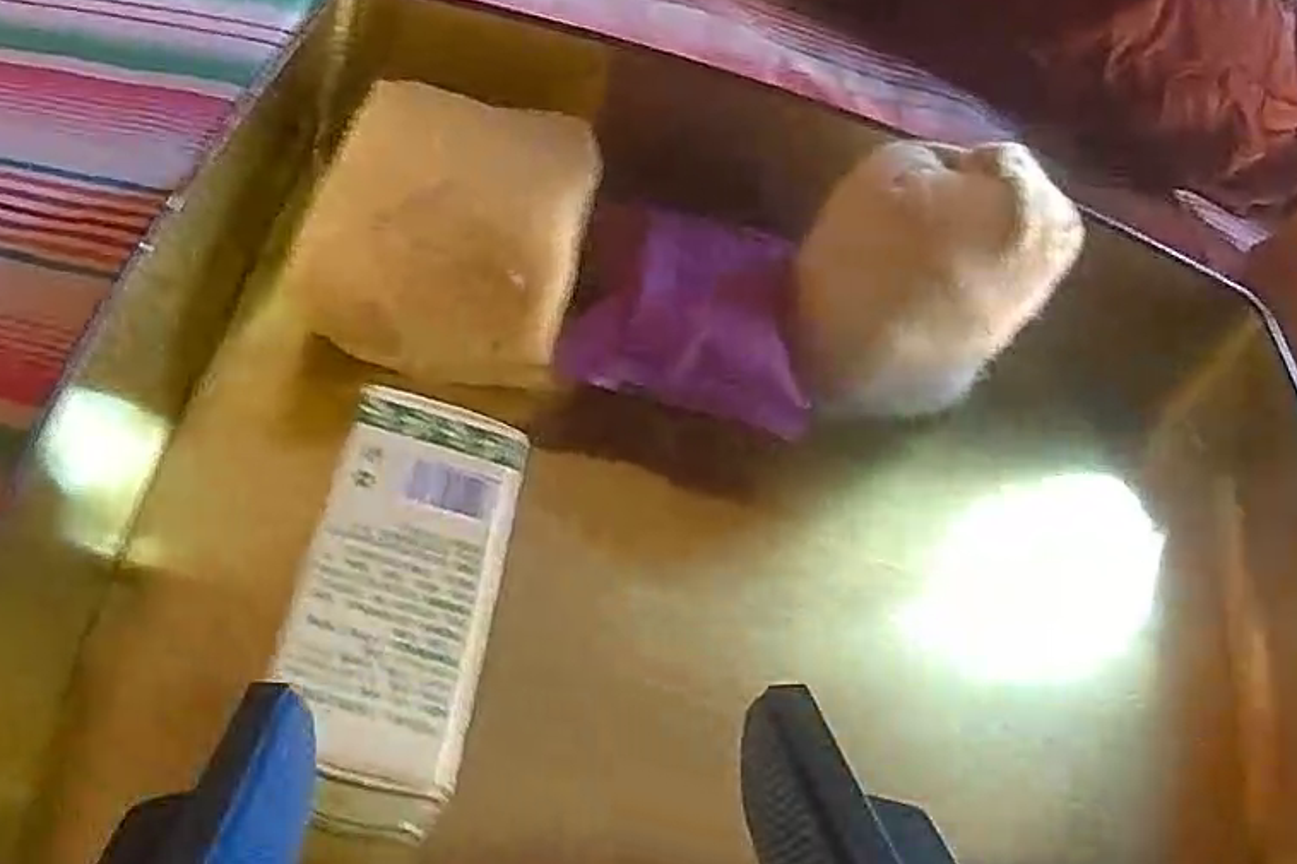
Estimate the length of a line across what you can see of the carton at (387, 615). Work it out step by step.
Real span ~ 3.2 cm
Edge pixels: (292, 593), (488, 639)
Span in pixels = sqrt((488 - 292)**2 + (639 - 593)**2) = 201 px
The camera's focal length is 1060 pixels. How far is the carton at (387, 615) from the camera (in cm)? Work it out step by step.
Depth = focal length * real span / span in pixels = 1060 * 3.2 / 201 = 16.9 cm
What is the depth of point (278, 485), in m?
0.203
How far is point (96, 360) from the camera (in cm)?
15.5
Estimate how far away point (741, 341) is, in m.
0.223
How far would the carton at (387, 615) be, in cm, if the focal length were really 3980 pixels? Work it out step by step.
Depth = focal length * real span / span in pixels = 3980 * 3.2 / 201 = 63.4 cm
